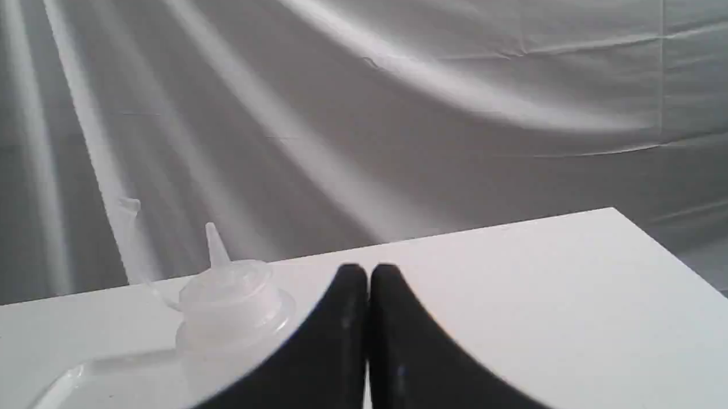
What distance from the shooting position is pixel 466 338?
1.599ft

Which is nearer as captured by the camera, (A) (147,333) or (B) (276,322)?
(B) (276,322)

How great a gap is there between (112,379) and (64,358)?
0.081m

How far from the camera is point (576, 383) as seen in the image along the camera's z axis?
418 mm

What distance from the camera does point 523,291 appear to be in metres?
0.547

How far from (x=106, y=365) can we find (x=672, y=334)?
534mm

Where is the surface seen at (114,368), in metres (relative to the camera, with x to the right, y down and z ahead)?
(-0.244, 0.161, 0.513)

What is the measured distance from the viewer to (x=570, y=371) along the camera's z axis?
433mm

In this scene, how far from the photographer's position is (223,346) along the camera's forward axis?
0.929ft

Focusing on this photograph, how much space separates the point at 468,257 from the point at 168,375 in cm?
35.2

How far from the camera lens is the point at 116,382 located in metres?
0.493

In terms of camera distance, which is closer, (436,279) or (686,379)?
(686,379)

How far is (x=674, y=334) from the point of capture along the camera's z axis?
0.459 meters

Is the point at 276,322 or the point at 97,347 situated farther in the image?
the point at 97,347

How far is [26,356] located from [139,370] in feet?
0.477

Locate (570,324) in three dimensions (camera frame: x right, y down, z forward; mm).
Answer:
(193, 112, 488)

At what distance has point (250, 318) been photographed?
28.9cm

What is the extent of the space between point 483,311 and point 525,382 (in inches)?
4.21

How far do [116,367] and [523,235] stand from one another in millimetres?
484

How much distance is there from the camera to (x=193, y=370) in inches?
11.22

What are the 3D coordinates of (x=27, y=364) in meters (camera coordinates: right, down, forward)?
(-0.345, 0.165, 0.535)
